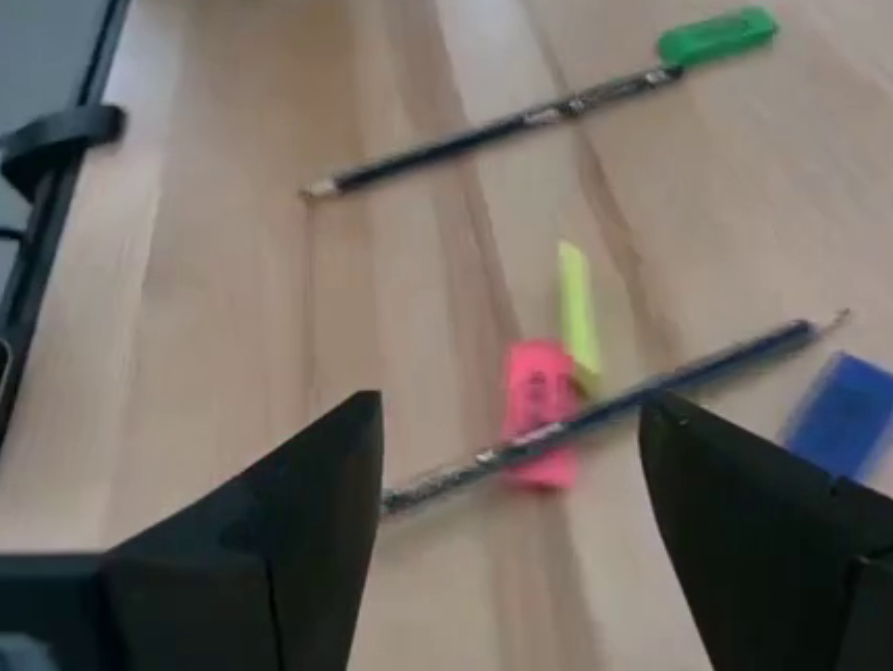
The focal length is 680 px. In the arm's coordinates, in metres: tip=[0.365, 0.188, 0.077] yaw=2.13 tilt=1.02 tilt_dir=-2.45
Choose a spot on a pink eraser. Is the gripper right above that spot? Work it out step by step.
Pink eraser: pixel (536, 416)
Spot straight below the gripper: (555, 569)
Offset right in the picture ≈ -0.002 m
Offset up in the picture ≈ 0.044 m
Picture right, in the arm's axes = (cos(yaw), sin(yaw)) = (cos(2.13), sin(2.13)) = (-0.531, 0.848)
Picture up, in the arm's axes = (-sin(yaw), cos(yaw)) = (-0.848, -0.531)
Move = offset right * picture right + offset up * picture up = -0.002 * (-0.531, 0.848) + 0.044 * (-0.848, -0.531) = (-0.036, -0.025) m
Goal = tip + move = (0.365, 0.188) + (-0.036, -0.025) = (0.329, 0.163) m
Length of the move = sqrt((-0.036)^2 + (-0.025)^2) = 0.044 m
Lined up (within 0.02 m)? 0.044 >= 0.02, so no
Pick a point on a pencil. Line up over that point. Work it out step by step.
Pencil: pixel (611, 412)
Spot straight below the gripper: (555, 569)
Offset right in the picture ≈ 0.021 m
Offset up in the picture ≈ 0.045 m
Picture right, in the arm's axes = (cos(yaw), sin(yaw)) = (cos(2.13), sin(2.13)) = (-0.531, 0.848)
Picture up, in the arm's axes = (-sin(yaw), cos(yaw)) = (-0.848, -0.531)
Move = offset right * picture right + offset up * picture up = 0.021 * (-0.531, 0.848) + 0.045 * (-0.848, -0.531) = (-0.049, -0.006) m
Goal = tip + move = (0.365, 0.188) + (-0.049, -0.006) = (0.316, 0.182) m
Length of the move = sqrt((-0.049)^2 + (-0.006)^2) = 0.049 m
Lined up already (within 0.02 m)? 0.049 >= 0.02, so no
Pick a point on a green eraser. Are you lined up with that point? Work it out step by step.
Green eraser: pixel (715, 34)
Spot straight below the gripper: (555, 569)
Offset right in the picture ≈ 0.091 m
Offset up in the picture ≈ 0.223 m
Picture right, in the arm's axes = (cos(yaw), sin(yaw)) = (cos(2.13), sin(2.13)) = (-0.531, 0.848)
Picture up, in the arm's axes = (-sin(yaw), cos(yaw)) = (-0.848, -0.531)
Move = offset right * picture right + offset up * picture up = 0.091 * (-0.531, 0.848) + 0.223 * (-0.848, -0.531) = (-0.237, -0.041) m
Goal = tip + move = (0.365, 0.188) + (-0.237, -0.041) = (0.128, 0.147) m
Length of the move = sqrt((-0.237)^2 + (-0.041)^2) = 0.241 m
Lined up (within 0.02 m)? 0.241 >= 0.02, so no
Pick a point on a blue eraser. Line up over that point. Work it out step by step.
Blue eraser: pixel (850, 408)
Spot straight below the gripper: (555, 569)
Offset right in the picture ≈ 0.087 m
Offset up in the picture ≈ 0.039 m
Picture right, in the arm's axes = (cos(yaw), sin(yaw)) = (cos(2.13), sin(2.13)) = (-0.531, 0.848)
Picture up, in the arm's axes = (-sin(yaw), cos(yaw)) = (-0.848, -0.531)
Move = offset right * picture right + offset up * picture up = 0.087 * (-0.531, 0.848) + 0.039 * (-0.848, -0.531) = (-0.079, 0.053) m
Goal = tip + move = (0.365, 0.188) + (-0.079, 0.053) = (0.286, 0.241) m
Length of the move = sqrt((-0.079)^2 + 0.053^2) = 0.095 m
Lined up already (within 0.02 m)? 0.095 >= 0.02, so no
